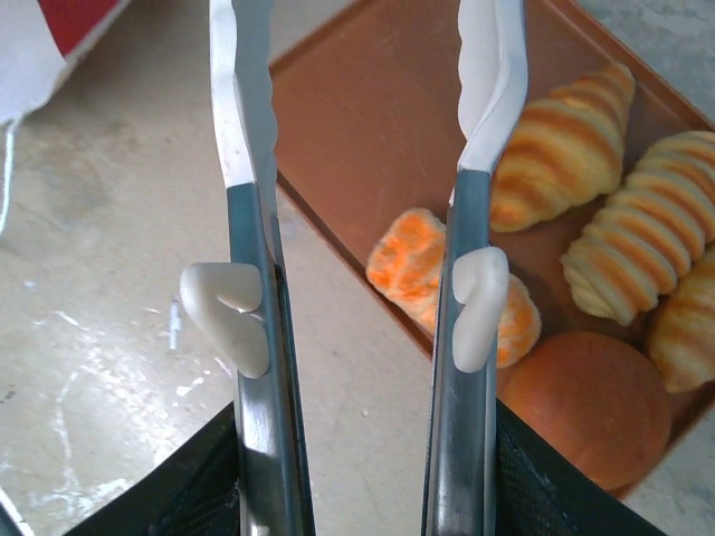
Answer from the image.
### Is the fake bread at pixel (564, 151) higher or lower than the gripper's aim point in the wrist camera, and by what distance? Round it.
Up: 1 cm

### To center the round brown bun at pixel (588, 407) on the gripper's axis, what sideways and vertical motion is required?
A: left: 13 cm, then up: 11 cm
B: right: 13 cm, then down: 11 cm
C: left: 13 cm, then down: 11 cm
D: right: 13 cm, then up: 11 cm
B: right: 13 cm, then down: 11 cm

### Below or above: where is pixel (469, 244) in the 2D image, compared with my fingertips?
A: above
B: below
A: above

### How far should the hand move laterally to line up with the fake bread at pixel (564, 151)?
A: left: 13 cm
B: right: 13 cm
B: right: 13 cm

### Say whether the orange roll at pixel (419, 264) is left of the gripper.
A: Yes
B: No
B: No

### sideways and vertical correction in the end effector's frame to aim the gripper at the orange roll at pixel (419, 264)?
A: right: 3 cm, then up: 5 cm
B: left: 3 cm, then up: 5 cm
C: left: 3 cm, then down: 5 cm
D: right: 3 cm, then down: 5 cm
D: right: 3 cm, then down: 5 cm

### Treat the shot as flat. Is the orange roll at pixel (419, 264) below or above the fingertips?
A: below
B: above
B: above

